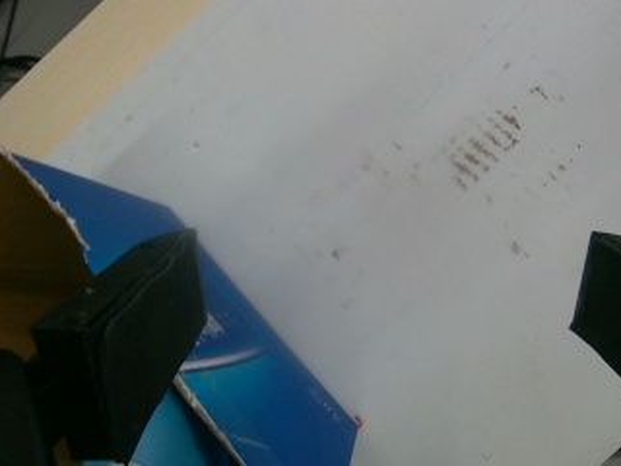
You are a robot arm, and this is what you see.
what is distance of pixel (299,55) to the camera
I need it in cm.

36.7 centimetres

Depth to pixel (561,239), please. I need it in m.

0.316 metres

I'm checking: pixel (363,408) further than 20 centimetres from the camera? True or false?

true

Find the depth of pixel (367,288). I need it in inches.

13.4 inches

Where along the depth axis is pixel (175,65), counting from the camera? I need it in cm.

38.7 centimetres

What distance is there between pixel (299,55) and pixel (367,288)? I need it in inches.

8.2 inches

